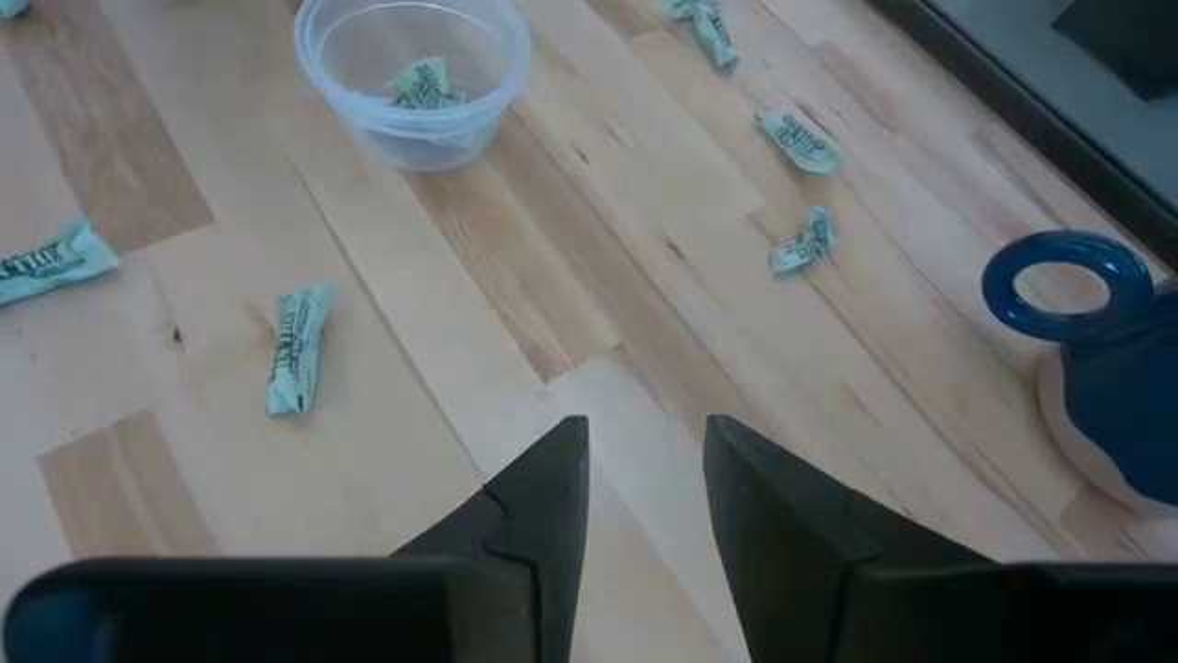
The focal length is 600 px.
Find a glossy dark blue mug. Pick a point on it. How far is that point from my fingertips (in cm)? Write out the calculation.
Where the fingertips would meet: at (649, 437), depth ≈ 10.9 cm
Glossy dark blue mug: at (1110, 374), depth ≈ 28.1 cm
Ahead = object depth - fingertip depth = 28.1 - 10.9 = 17.2 cm
Right of the fingertips ≈ 23.6 cm
Down from the fingertips ≈ 0.0 cm
Straight-line distance = √(ahead² + right² + down²) = √(17.2² + 23.6² + 0.0²) = 29.2 cm
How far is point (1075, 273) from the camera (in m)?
0.375
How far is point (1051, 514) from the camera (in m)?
0.293
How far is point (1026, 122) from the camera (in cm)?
42.8
